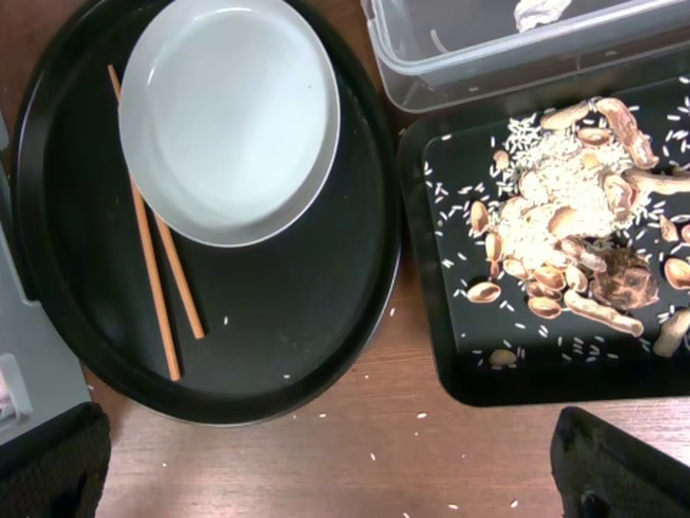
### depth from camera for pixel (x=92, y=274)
Roughly 0.427m.

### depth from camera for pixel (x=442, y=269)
Roughly 0.332m.

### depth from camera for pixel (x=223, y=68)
Roughly 0.354m.

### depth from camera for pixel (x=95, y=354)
Roughly 0.429m.

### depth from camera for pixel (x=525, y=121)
Roughly 0.303m.

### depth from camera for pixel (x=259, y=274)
Roughly 0.375m.

